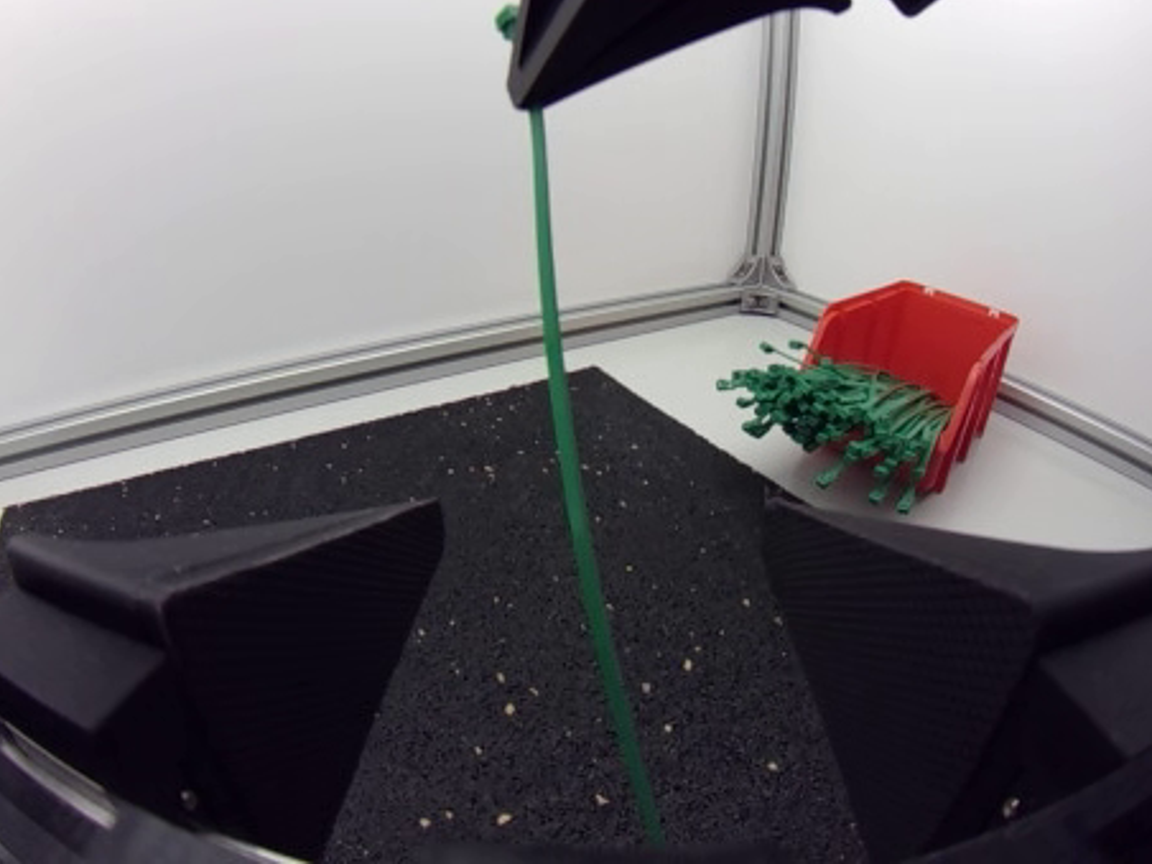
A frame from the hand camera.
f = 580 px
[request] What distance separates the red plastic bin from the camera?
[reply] 527 mm
